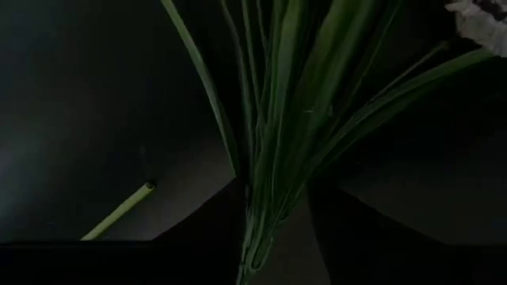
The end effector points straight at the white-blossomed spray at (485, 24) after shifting 0.05 metres right and 0.06 metres up.
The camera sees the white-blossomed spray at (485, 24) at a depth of 0.07 metres.
